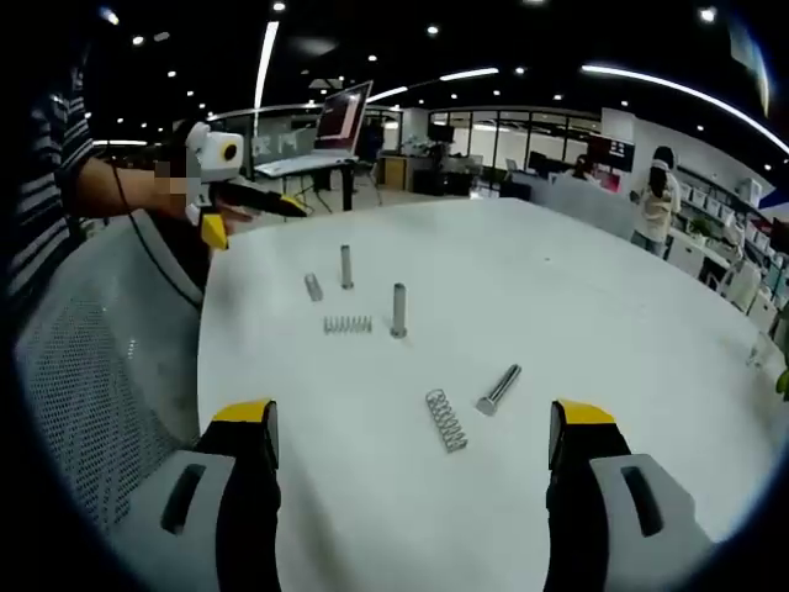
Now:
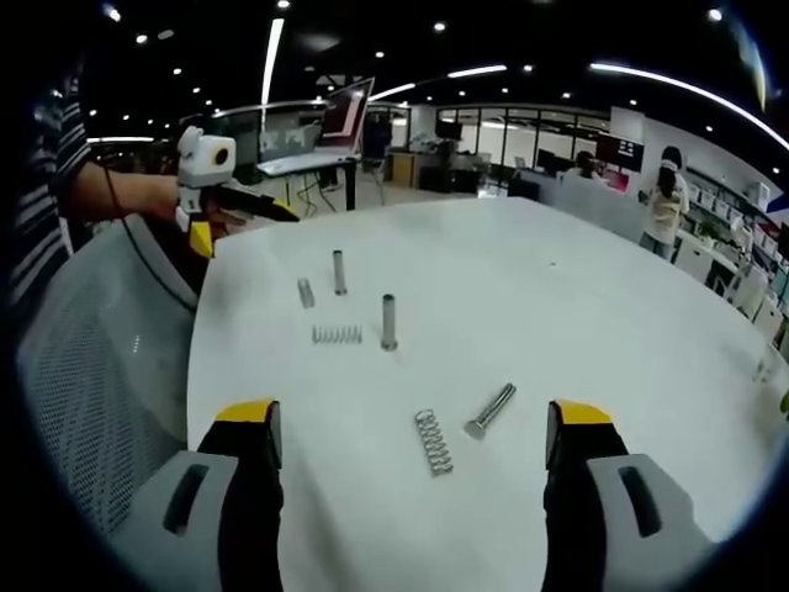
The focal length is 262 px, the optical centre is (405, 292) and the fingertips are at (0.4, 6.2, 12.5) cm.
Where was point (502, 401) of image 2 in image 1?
[509, 381]
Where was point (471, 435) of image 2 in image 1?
[482, 412]
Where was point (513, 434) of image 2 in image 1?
[518, 417]
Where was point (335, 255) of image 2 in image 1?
[343, 250]
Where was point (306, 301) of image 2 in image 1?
[314, 295]
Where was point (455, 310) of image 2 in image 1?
[458, 301]
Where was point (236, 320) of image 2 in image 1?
[243, 315]
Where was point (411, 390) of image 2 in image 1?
[419, 374]
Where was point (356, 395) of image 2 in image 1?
[369, 380]
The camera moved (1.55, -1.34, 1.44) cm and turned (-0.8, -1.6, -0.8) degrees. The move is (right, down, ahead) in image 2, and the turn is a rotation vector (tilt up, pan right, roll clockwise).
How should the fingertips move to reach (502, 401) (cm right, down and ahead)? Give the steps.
Same point in image 1: (509, 381)
Lens distortion: too large to triangulate
Depth ≈ 19.1 cm
Right of the camera ≈ 8.0 cm
Down from the camera ≈ 9.0 cm
From the fingertips = (right, down, depth) − fingertips = (8.0, 9.0, 19.1) − (0.4, 6.2, 12.5) = (7.6, 2.8, 6.6) cm
Would closing now pinch that exact spot? no
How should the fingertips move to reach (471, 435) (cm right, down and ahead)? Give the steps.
Same point in image 1: (482, 412)
Lens distortion: too large to triangulate
Depth ≈ 17.3 cm
Right of the camera ≈ 5.0 cm
Down from the camera ≈ 10.9 cm
From the fingertips = (right, down, depth) − fingertips = (5.0, 10.9, 17.3) − (0.4, 6.2, 12.5) = (4.6, 4.7, 4.8) cm
Would closing now pinch that exact spot? no
